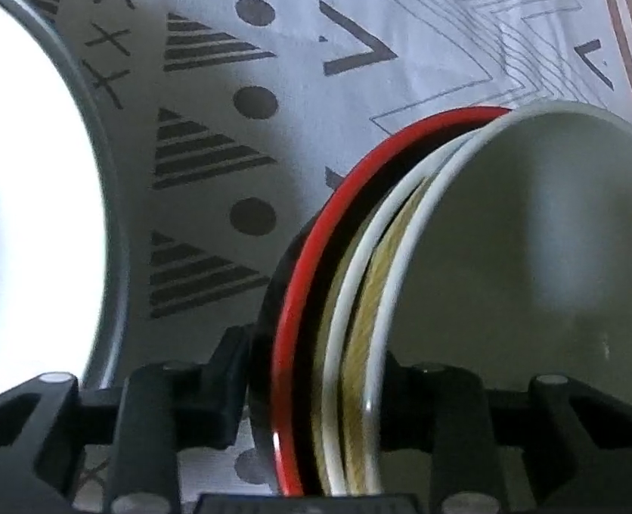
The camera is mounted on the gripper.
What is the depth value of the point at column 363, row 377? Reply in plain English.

Looking through the camera, the point at column 363, row 377 is about 0.104 m away.

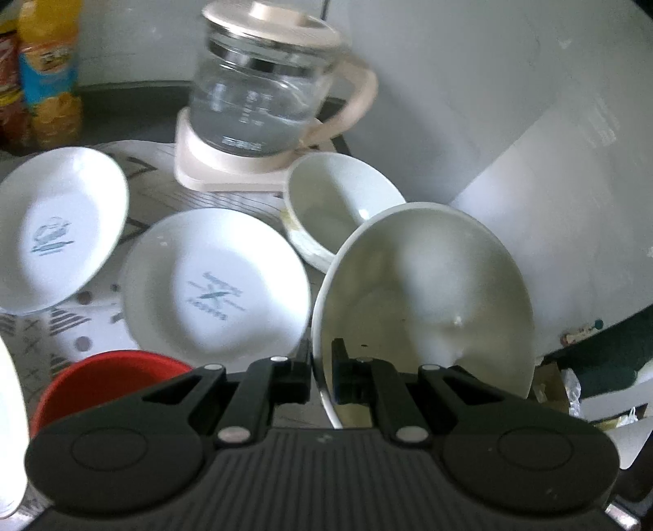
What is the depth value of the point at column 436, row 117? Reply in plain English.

Looking through the camera, the point at column 436, row 117 is about 0.554 m away.

